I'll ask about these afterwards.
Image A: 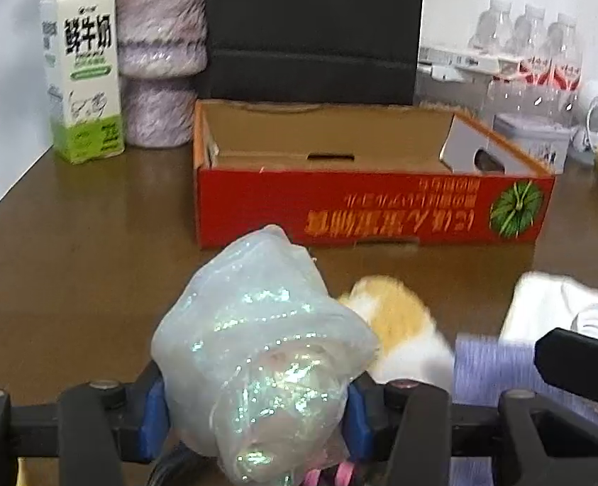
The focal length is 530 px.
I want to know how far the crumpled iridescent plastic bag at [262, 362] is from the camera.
4.2 inches
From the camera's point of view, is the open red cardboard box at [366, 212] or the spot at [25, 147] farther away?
the spot at [25, 147]
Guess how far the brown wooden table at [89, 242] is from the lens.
17.1 inches
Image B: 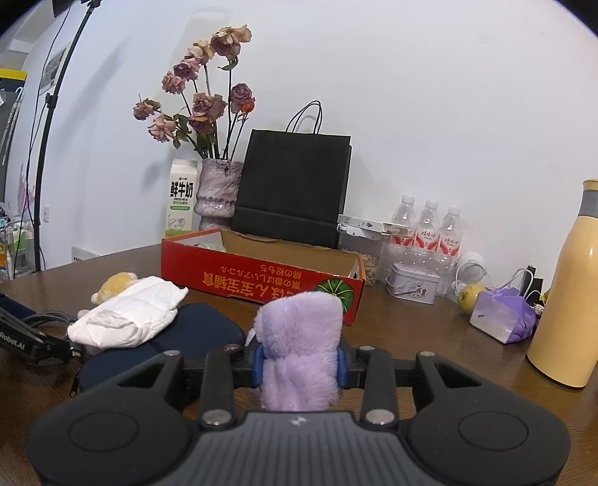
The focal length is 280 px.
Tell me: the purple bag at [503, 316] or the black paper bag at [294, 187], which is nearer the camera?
the purple bag
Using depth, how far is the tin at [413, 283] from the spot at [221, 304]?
15.5 inches
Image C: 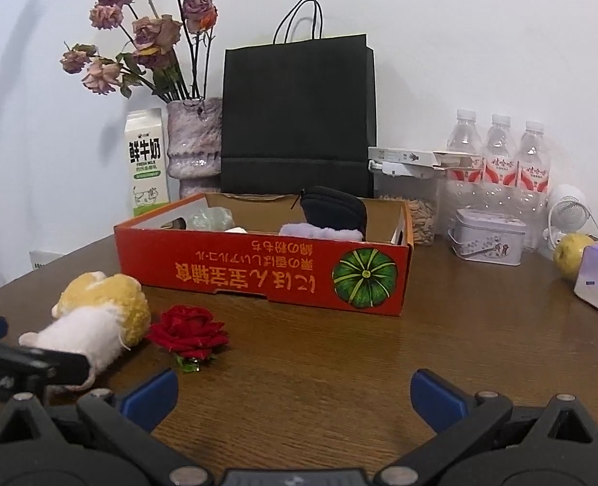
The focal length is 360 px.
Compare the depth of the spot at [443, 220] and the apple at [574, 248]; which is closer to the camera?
the apple at [574, 248]
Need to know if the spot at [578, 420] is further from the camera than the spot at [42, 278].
no
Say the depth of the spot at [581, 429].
2.3 inches
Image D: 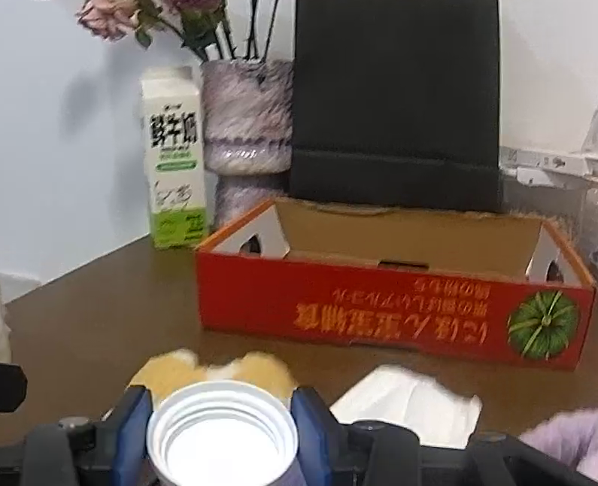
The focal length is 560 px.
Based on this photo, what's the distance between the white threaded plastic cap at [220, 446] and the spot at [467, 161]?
22.0 inches
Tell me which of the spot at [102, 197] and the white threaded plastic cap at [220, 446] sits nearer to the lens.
the white threaded plastic cap at [220, 446]
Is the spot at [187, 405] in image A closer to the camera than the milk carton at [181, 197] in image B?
yes
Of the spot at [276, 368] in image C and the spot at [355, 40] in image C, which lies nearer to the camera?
the spot at [276, 368] in image C
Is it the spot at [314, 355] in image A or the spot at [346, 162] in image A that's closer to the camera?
the spot at [314, 355] in image A
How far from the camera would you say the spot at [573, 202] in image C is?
18.0 inches
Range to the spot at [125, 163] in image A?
23.6 inches
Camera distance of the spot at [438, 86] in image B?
22.2 inches
